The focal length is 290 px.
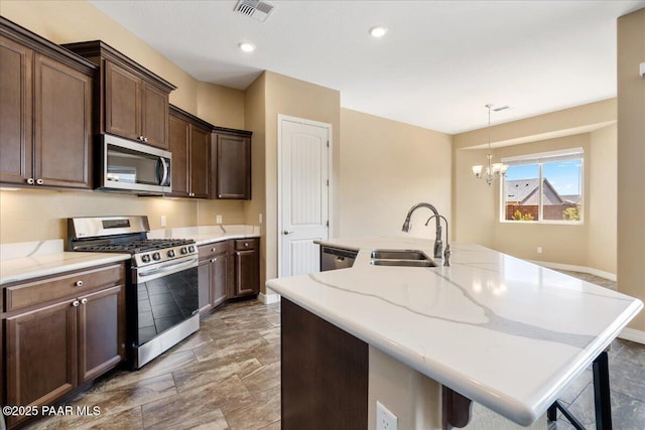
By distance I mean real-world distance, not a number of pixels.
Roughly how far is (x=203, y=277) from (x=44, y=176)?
63.2 inches

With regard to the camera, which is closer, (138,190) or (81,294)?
(81,294)

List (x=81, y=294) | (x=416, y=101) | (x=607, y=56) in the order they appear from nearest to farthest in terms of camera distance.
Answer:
1. (x=81, y=294)
2. (x=607, y=56)
3. (x=416, y=101)

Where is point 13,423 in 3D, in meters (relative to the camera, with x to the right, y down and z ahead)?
(-1.60, 1.08, 1.51)

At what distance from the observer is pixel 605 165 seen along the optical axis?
16.3 feet

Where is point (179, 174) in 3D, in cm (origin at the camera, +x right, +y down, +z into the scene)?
(-161, -45, 328)

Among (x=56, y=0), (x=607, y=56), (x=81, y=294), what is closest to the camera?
(x=81, y=294)

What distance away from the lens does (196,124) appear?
3.50 metres

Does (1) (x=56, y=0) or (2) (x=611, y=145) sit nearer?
(1) (x=56, y=0)

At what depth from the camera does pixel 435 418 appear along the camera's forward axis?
0.71 m

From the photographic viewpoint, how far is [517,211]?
6.52 metres

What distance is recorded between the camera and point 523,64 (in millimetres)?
3572

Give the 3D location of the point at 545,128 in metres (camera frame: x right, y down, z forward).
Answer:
(4.06, -1.58, 5.31)

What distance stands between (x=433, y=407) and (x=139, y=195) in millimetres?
3255

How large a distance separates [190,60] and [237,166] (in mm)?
1336

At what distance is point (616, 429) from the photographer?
1.63 meters

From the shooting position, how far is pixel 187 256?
2.70 m

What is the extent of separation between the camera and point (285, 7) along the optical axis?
254 centimetres

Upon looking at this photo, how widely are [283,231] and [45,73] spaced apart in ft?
8.36

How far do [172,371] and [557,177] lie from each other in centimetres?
716

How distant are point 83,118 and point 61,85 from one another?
0.76 feet

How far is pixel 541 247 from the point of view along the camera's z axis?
236 inches

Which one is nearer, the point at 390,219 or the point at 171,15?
the point at 171,15
